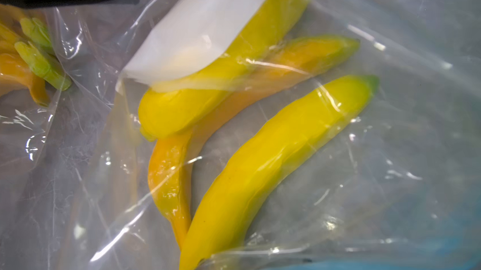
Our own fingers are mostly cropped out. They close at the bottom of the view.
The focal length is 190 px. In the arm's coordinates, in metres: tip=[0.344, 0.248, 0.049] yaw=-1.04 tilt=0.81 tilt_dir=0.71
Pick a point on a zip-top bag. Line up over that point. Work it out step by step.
Zip-top bag: at (417, 126)
Where the gripper would land: (266, 258)
Error right in the image ~ 0.109 m
Error up in the image ~ 0.082 m
Image right, in the arm's axes = (cos(yaw), sin(yaw)) = (cos(-1.04), sin(-1.04)) = (0.506, -0.862)
Image up, in the arm's axes = (-sin(yaw), cos(yaw)) = (0.862, 0.506)
Move = error right * image right + error up * image up = 0.109 * (0.506, -0.862) + 0.082 * (0.862, 0.506) = (0.126, -0.052) m
Goal = tip + move = (0.344, 0.248) + (0.126, -0.052) = (0.470, 0.196) m
Length of the move = sqrt(0.126**2 + (-0.052)**2) = 0.136 m
Lined up before the move (within 0.02 m)? 0.136 >= 0.02, so no
